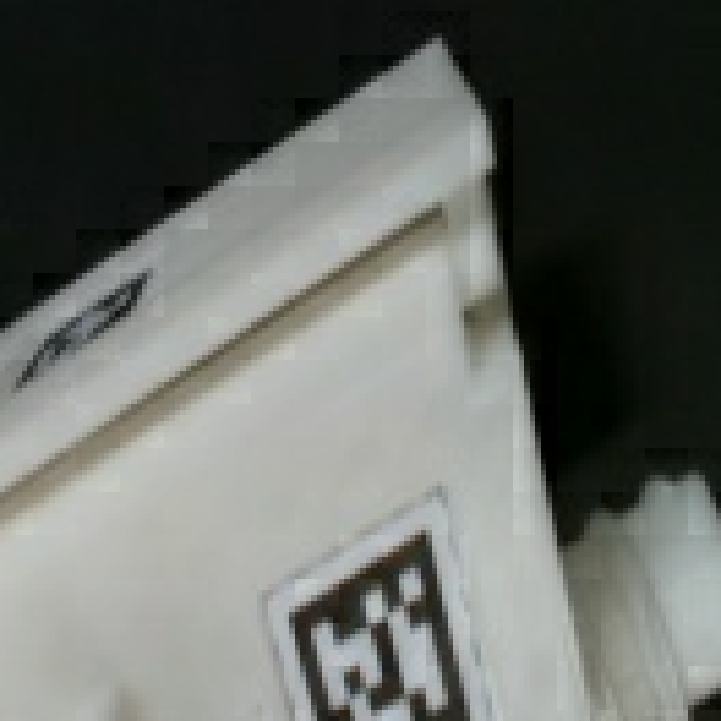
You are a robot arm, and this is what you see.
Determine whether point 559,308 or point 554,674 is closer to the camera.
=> Point 554,674.
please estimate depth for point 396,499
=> 113 millimeters.
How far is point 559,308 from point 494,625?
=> 62 millimeters.
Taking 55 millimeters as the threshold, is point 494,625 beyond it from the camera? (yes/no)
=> Yes.
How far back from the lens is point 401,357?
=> 110 millimeters.
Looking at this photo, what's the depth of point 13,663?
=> 116 millimeters.
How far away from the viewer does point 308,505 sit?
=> 113 millimeters.
